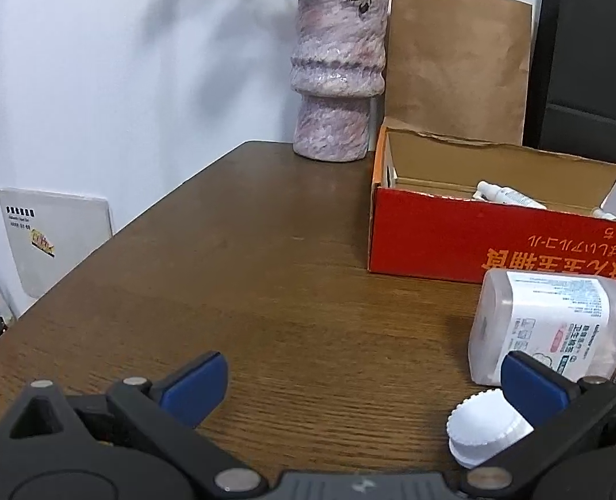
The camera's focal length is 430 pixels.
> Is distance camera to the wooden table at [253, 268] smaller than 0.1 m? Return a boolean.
False
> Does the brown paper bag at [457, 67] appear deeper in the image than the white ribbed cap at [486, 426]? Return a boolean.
True
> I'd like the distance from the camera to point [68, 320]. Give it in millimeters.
265 mm.
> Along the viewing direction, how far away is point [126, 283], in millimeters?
310 mm.
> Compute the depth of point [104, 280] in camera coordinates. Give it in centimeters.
31.4 cm.
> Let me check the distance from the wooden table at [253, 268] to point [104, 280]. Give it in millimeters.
122 mm.
